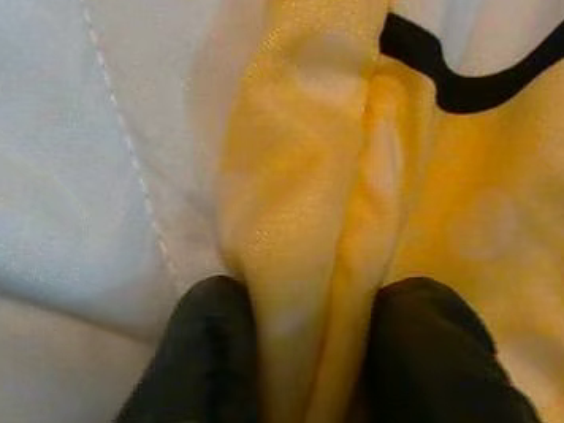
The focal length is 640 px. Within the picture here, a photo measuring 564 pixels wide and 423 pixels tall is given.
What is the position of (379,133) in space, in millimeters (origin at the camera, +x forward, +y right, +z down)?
(90, 13, -11)

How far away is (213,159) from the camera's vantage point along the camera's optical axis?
0.096 meters

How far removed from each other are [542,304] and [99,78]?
0.254 ft

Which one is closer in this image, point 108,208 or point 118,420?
point 118,420

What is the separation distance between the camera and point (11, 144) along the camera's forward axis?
0.308 feet

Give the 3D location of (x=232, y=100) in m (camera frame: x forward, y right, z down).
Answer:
(0.095, -0.007, -0.016)

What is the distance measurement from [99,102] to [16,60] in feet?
0.044

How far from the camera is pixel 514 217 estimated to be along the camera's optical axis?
0.338ft

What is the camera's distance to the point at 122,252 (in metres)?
0.096

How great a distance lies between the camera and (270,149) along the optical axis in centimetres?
8.5

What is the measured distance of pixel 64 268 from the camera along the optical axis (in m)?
0.093

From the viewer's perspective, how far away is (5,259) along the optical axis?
90mm

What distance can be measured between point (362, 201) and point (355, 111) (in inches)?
0.49

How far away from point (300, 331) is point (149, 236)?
0.031 metres

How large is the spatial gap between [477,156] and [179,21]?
0.051 meters

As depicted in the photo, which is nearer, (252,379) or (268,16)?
(252,379)

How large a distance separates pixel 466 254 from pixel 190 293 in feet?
0.150

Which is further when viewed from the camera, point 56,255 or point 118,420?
point 56,255

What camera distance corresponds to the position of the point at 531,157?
10.3 cm

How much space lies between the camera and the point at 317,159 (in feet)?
0.274

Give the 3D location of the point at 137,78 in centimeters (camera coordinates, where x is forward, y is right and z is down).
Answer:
(9.8, -2.2, -2.0)
